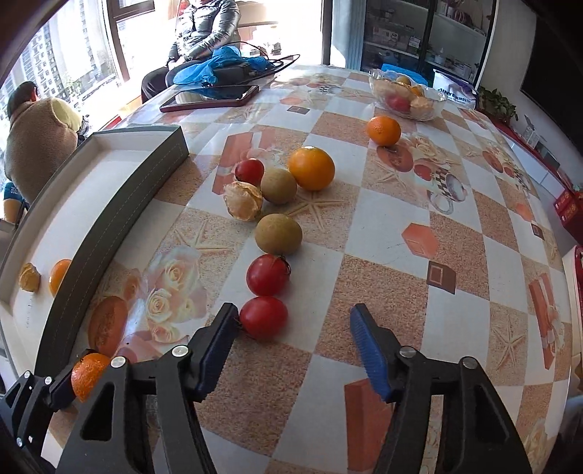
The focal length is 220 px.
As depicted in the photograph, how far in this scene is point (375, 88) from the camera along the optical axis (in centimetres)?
24.3

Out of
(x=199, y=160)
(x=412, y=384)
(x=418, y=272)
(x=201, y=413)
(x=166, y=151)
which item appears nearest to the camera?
(x=412, y=384)

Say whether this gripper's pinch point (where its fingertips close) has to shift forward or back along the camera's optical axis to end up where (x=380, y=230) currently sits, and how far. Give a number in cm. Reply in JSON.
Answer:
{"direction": "forward", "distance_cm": 2.3}

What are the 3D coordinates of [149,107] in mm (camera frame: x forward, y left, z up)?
(290, 267, 261)

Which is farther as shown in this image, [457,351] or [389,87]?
[389,87]

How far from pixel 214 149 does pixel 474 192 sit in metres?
0.281

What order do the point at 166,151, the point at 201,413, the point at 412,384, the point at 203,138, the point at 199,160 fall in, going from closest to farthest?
the point at 412,384
the point at 201,413
the point at 166,151
the point at 199,160
the point at 203,138

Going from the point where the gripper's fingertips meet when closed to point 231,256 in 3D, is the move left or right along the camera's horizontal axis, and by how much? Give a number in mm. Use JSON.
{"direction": "left", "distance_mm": 41}

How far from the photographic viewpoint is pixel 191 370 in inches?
2.57

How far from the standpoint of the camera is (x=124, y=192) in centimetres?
13.5

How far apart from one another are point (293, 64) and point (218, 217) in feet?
1.536

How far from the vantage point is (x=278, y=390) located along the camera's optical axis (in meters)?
0.101

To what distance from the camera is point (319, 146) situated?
0.666ft

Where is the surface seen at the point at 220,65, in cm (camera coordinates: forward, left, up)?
(28.7, 13.1, 32.7)

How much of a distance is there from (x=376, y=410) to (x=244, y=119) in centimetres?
30.2

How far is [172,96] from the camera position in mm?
309

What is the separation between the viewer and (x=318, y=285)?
132 millimetres

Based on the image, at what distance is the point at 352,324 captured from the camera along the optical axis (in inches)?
4.36

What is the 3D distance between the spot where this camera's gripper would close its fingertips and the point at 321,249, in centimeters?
4.2

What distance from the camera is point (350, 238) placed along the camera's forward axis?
0.149 metres

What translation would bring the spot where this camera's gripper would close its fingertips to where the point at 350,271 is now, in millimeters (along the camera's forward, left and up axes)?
(7, -34, 23)

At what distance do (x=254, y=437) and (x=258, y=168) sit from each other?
17.7 centimetres

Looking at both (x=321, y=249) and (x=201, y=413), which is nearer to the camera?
(x=201, y=413)

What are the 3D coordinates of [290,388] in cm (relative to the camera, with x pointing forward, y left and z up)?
(10.1, 0.2, -7.3)

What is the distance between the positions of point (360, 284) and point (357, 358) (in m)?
0.045

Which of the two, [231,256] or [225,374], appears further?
[231,256]

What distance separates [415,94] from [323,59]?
1271mm
